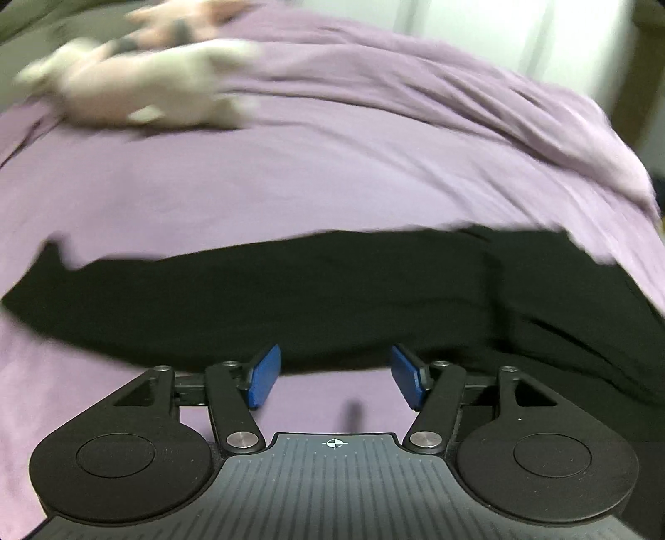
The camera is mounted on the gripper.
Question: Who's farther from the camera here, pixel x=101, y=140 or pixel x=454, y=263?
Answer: pixel x=101, y=140

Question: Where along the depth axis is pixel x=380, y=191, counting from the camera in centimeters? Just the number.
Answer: 36.1

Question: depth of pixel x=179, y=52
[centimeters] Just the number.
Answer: 33.2

